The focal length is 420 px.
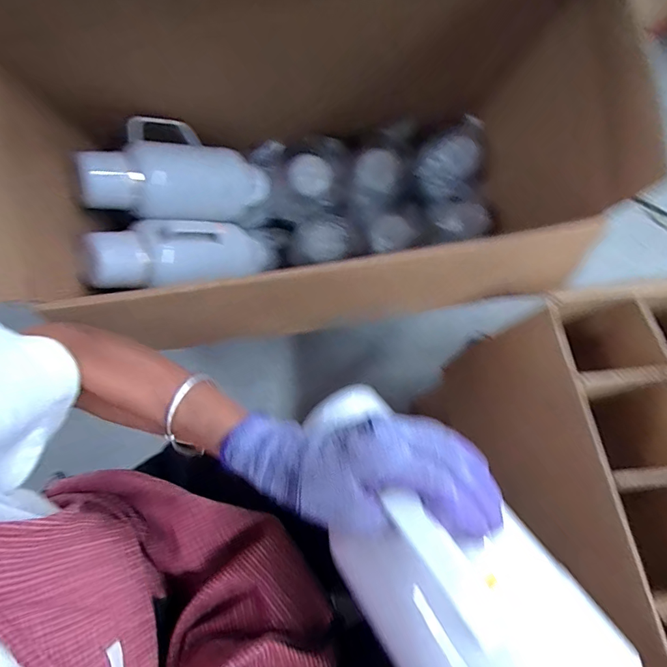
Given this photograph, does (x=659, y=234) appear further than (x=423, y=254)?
Yes

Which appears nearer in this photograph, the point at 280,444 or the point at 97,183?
the point at 280,444

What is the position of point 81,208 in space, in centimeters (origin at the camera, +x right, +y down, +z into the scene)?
(-37.0, -18.3, 62.2)

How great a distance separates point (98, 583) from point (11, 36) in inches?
18.78

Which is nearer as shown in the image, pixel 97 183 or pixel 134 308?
pixel 134 308

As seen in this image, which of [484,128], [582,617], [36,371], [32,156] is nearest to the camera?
[582,617]

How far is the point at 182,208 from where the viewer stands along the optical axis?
2.251 ft

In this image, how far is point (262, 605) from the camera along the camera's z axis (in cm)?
35.9

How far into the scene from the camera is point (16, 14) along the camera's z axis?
342 millimetres

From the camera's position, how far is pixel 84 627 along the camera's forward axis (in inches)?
10.49

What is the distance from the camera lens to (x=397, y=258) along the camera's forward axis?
0.521 m

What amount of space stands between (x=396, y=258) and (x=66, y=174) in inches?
18.09

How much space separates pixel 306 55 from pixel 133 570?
0.802 meters

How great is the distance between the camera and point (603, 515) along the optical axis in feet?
1.471

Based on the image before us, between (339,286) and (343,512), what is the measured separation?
0.327 m

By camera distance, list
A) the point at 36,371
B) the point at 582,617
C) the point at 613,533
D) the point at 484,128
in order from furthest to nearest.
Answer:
1. the point at 484,128
2. the point at 613,533
3. the point at 36,371
4. the point at 582,617

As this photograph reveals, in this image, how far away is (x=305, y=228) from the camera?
0.781 meters

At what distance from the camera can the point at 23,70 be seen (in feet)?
1.504

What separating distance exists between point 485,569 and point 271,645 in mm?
183

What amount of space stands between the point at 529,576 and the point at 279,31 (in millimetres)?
759

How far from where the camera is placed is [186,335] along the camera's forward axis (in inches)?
20.99

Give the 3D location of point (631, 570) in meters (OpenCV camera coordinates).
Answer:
(0.290, 0.230, 0.411)

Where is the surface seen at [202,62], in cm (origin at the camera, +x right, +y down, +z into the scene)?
(-18.7, -38.8, 60.5)
